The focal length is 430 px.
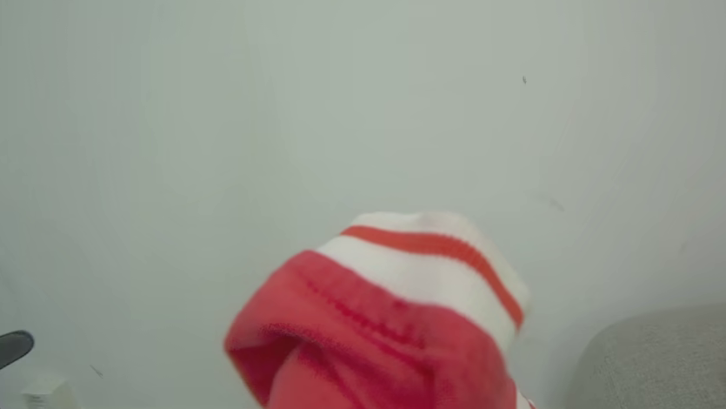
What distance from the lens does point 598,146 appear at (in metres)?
0.501

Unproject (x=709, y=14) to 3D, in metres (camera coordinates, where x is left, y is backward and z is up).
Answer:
(-0.375, -0.427, 0.208)

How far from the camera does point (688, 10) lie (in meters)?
0.432

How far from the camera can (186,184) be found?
0.691 meters

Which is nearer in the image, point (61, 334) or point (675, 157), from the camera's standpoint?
point (675, 157)

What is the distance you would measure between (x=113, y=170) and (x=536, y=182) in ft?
2.132

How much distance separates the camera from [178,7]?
608mm

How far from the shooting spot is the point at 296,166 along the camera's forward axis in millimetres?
628

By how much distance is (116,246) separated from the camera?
0.772 metres

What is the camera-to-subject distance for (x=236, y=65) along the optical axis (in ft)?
2.000

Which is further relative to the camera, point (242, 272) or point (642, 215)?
point (242, 272)

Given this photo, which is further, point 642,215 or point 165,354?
point 165,354

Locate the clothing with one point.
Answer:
[390,346]

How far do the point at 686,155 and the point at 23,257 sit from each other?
1104 millimetres

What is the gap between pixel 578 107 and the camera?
496 millimetres

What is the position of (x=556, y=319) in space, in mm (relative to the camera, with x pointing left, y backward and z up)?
(-278, -583, -166)

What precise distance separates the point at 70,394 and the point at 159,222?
511mm

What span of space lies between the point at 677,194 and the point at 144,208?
779 mm
